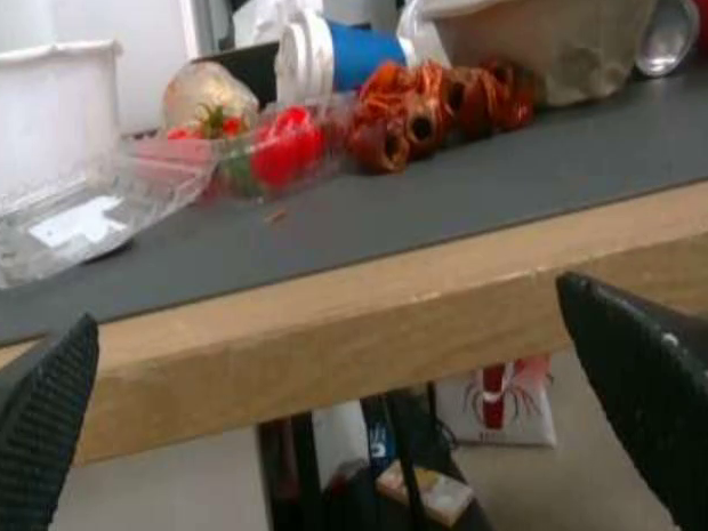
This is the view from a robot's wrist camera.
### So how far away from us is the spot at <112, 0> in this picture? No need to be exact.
70 cm

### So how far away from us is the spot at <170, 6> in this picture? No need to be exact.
72 cm

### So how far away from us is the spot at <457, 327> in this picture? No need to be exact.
18 cm

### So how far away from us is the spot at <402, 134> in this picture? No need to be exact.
33 cm

